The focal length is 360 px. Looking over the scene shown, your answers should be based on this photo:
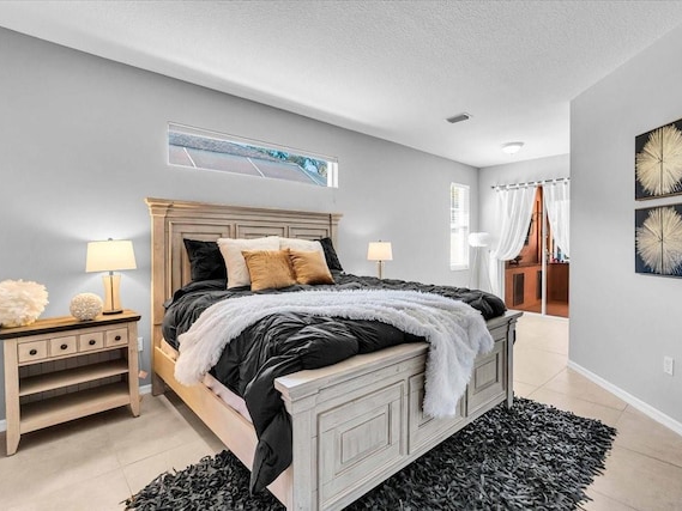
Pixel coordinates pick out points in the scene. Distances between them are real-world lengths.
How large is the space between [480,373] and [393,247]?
2.99 metres

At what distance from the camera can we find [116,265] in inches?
97.8

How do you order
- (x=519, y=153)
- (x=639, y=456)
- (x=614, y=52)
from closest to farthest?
(x=639, y=456) → (x=614, y=52) → (x=519, y=153)

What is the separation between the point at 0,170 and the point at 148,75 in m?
1.25

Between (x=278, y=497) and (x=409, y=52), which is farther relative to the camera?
(x=409, y=52)

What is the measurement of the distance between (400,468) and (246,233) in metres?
2.38

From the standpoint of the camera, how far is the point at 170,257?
9.72 ft

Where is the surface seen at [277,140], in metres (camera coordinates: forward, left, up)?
(3.73, 0.65, 1.19)

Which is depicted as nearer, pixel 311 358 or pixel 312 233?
pixel 311 358

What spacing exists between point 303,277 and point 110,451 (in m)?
1.64

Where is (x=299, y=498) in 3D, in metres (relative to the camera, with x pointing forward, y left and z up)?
(1.30, 0.15, -0.87)

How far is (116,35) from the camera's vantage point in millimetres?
2461

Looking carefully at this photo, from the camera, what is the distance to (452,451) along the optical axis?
6.62 feet

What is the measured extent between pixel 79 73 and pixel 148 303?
1774mm

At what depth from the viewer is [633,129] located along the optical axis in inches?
107

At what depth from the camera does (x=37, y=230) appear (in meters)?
2.51

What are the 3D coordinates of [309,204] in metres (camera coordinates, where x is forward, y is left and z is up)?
(4.03, 0.34, 0.57)

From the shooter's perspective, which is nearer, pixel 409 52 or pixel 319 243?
pixel 409 52

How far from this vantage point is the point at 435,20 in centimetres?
231

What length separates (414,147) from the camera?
17.2ft

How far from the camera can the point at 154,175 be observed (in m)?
2.98

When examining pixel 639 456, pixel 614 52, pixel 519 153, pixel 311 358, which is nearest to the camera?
pixel 311 358

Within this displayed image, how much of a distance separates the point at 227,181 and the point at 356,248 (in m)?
1.82
